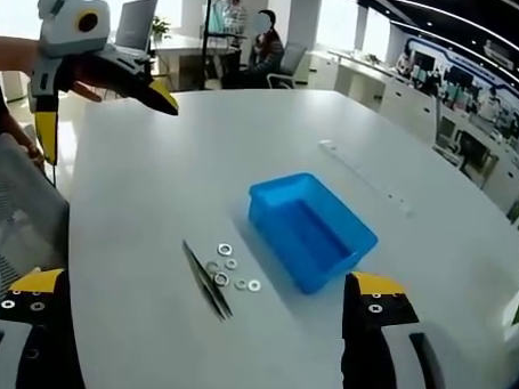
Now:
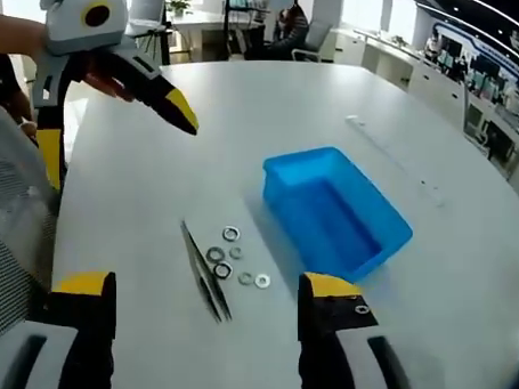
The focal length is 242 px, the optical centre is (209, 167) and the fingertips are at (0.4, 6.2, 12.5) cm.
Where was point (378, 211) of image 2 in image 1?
[347, 223]
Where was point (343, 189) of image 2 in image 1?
[317, 208]
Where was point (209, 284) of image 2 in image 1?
[212, 291]
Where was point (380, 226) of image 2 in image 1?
[349, 235]
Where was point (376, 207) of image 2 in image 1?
[345, 220]
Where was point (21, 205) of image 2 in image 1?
[33, 229]
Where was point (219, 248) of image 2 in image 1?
[216, 261]
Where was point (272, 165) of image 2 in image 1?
[256, 191]
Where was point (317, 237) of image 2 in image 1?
[296, 248]
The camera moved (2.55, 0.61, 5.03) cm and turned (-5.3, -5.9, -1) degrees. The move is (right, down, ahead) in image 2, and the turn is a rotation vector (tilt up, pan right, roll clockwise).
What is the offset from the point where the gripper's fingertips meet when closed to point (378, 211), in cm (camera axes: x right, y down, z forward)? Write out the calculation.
Match in image 1: (347, 223)
Lens distortion: too large to triangulate
Estimated depth: about 23.5 cm
Right of the camera: about 20.3 cm
Down from the camera: about 5.3 cm
From the fingertips = (right, down, depth) - fingertips = (20.3, 5.3, 23.5) - (0.4, 6.2, 12.5) = (19.9, -0.9, 11.0) cm
Between the fingers? no
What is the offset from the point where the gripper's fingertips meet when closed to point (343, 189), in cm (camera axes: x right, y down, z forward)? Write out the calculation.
Match in image 1: (317, 208)
Lens distortion: too large to triangulate
Estimated depth: about 29.1 cm
Right of the camera: about 18.3 cm
Down from the camera: about 3.1 cm
From the fingertips = (right, down, depth) - fingertips = (18.3, 3.1, 29.1) - (0.4, 6.2, 12.5) = (17.9, -3.1, 16.6) cm
Between the fingers? no
